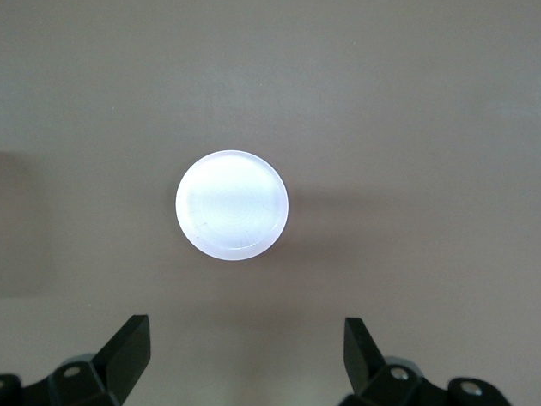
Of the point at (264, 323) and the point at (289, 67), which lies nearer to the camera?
the point at (289, 67)
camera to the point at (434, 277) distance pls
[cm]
approximately 58.4 cm
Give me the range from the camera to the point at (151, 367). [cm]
approximately 61.5 cm
